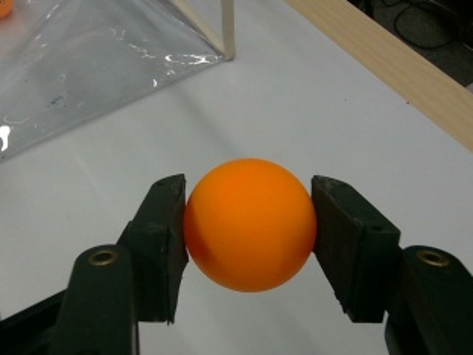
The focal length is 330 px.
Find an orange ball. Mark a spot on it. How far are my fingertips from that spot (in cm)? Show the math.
Where the fingertips would meet: at (247, 201), depth ≈ 11.2 cm
Orange ball: at (250, 215), depth ≈ 8.0 cm
Forward = object depth - fingertip depth = 8.0 - 11.2 = -3.2 cm
Right of the fingertips ≈ -0.2 cm
Down from the fingertips ≈ 0.1 cm
Straight-line distance = √(forward² + right² + down²) = √((-3.2)² + (-0.2)² + 0.1²) = 3.2 cm
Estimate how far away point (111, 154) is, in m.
0.254
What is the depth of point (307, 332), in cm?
20.1
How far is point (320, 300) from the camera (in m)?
0.211
